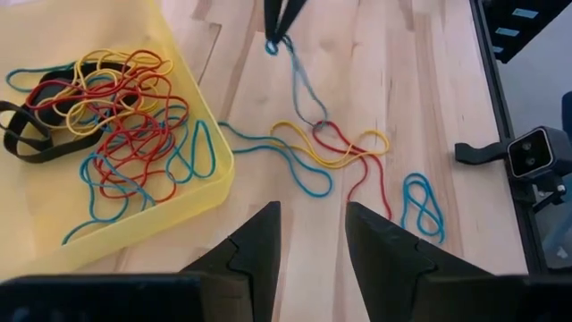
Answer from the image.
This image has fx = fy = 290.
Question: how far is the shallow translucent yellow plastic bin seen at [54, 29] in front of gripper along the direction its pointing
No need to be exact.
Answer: 286 millimetres

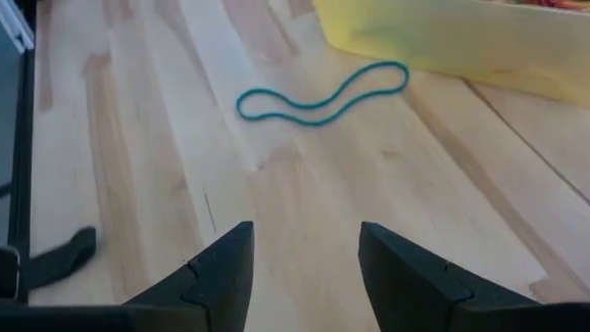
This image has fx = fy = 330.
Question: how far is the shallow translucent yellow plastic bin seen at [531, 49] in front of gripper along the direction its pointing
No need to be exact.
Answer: 120 millimetres

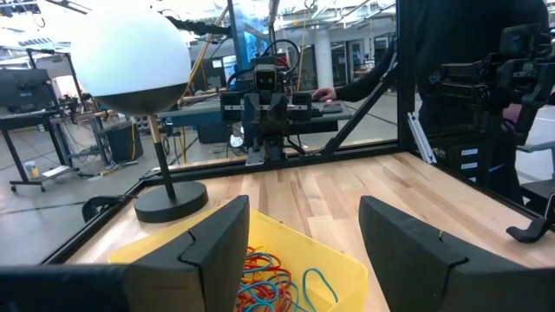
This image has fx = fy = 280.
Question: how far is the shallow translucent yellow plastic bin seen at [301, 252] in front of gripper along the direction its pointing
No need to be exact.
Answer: 174 millimetres

